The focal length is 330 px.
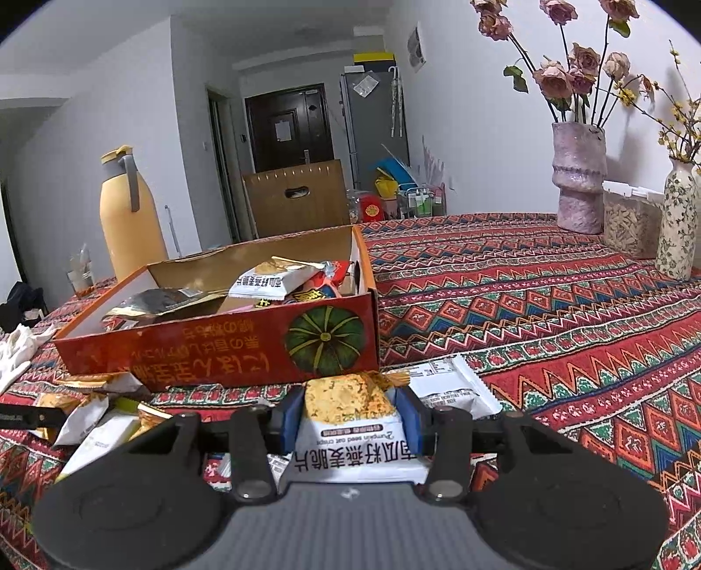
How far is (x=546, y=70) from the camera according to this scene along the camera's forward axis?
348 mm

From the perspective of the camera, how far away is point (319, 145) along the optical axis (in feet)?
13.971

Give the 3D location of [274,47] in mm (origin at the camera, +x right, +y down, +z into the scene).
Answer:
(-1028, -3594, 3152)

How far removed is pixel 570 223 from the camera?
556mm

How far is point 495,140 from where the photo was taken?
1.109 metres

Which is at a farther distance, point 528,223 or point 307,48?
point 307,48

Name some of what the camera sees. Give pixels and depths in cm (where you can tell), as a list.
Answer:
- clear container (631, 224)
- white packet (451, 390): 18.8 cm

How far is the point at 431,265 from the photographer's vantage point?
45.2cm

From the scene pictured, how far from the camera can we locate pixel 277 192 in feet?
3.807

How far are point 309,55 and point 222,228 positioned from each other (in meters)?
2.882

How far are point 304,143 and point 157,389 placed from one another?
4767mm

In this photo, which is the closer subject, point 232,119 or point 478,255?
point 478,255

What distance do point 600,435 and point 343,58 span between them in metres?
5.054

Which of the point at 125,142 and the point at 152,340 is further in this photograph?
the point at 125,142

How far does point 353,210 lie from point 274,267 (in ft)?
5.678

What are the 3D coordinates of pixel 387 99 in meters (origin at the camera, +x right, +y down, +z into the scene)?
(0.326, -2.010, 2.525)

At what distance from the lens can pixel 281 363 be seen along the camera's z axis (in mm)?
240

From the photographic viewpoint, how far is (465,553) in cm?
3.9
